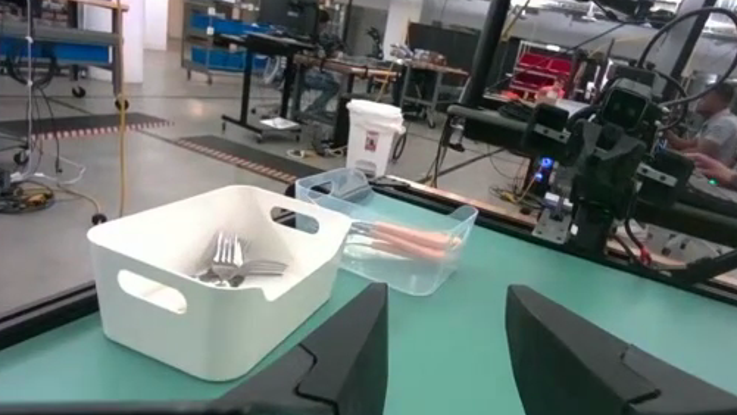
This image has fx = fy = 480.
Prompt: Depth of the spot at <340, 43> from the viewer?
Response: The camera is 488 cm from the spot at <340, 43>.

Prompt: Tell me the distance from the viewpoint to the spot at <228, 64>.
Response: It's about 517 cm away.

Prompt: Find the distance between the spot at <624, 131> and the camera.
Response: Close to 53 cm.

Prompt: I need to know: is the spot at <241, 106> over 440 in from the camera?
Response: no

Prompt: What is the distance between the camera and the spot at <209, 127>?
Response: Close to 452 cm.

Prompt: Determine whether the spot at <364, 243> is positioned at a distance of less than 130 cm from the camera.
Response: yes

